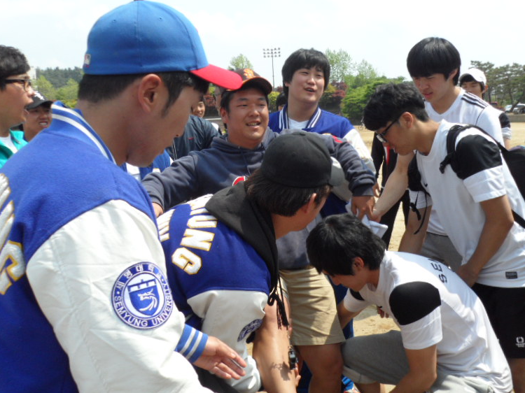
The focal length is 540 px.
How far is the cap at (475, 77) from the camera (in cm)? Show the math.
Edge pixels: (459, 77), (486, 79)
Actual size ≈ 19.6 cm
Apparent size = √((486 - 459)² + (79 - 77)²) = 27 px
Distance = focal length × actual size / apparent size = 540 × 19.6 / 27 = 392.0 cm
